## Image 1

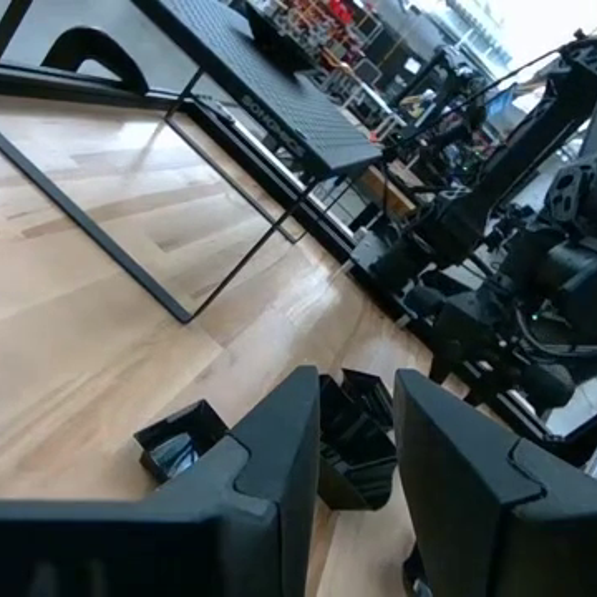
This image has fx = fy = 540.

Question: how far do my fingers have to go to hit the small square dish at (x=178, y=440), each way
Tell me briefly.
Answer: Head 8.9cm to the left, 11.9cm down and 16.0cm forward.

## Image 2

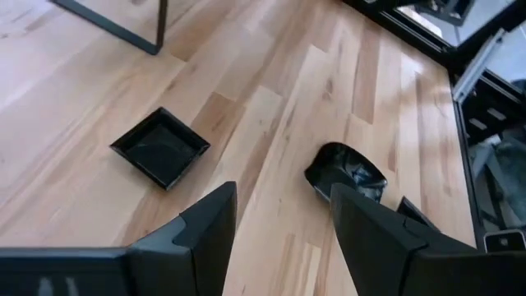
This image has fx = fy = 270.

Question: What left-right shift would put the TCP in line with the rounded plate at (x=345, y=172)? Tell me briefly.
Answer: 7.8cm to the right or so.

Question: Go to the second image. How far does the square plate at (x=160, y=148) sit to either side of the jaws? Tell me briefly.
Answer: 10.8cm to the left, more or less.

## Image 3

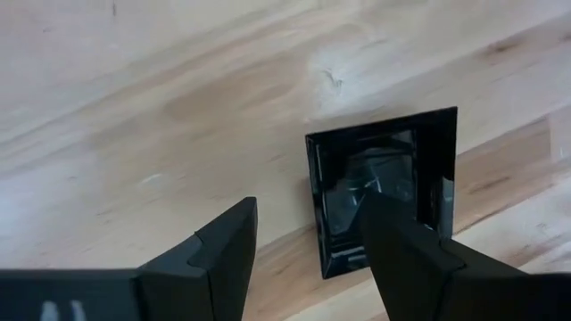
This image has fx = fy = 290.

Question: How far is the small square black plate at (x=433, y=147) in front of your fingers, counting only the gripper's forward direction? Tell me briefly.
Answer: That'd be 1.4cm.

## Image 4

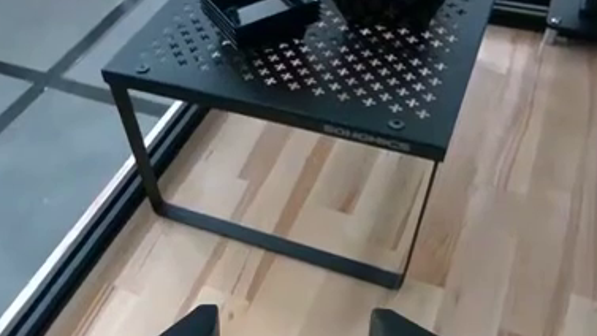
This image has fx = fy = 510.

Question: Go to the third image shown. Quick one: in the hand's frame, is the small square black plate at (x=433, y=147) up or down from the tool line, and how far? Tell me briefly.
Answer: Offset is 2.2cm up.

